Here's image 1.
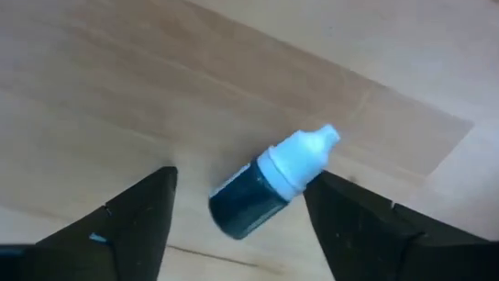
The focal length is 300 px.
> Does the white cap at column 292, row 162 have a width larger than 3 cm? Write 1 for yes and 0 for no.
0
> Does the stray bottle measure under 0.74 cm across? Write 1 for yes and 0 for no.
0
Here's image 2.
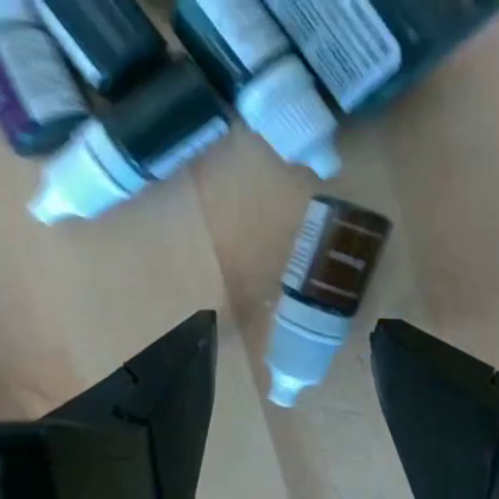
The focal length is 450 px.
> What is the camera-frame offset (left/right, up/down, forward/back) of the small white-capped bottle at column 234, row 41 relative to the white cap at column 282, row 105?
left by 0.9 cm, up by 1.2 cm, back by 0.3 cm
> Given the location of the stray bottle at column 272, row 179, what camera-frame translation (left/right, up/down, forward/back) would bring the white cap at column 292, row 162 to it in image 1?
left by 0.7 cm, down by 0.6 cm, forward by 0.1 cm
